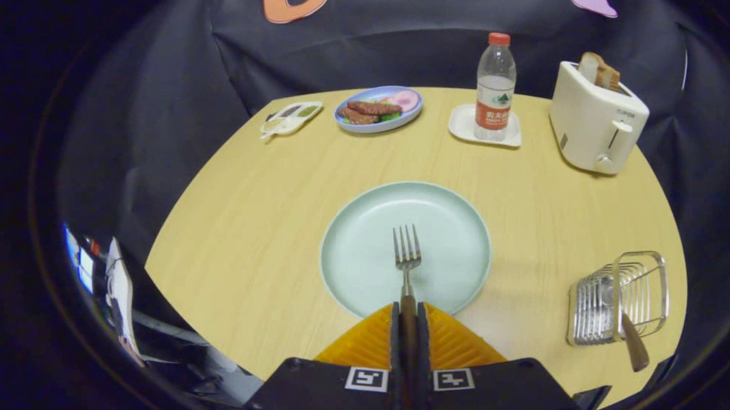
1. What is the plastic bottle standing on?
A small white dish
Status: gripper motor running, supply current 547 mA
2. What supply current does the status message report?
547 mA
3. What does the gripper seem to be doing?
Moving a fork
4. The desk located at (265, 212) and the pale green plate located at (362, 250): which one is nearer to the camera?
The pale green plate
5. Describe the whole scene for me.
A gripper with orange fingers holds a fork over a pale green plate on a light wooden table. Around it are a plate of food, a bottle with a red cap, a white toaster with bread in it and a wire basket. Dark fabric hangs behind the table.
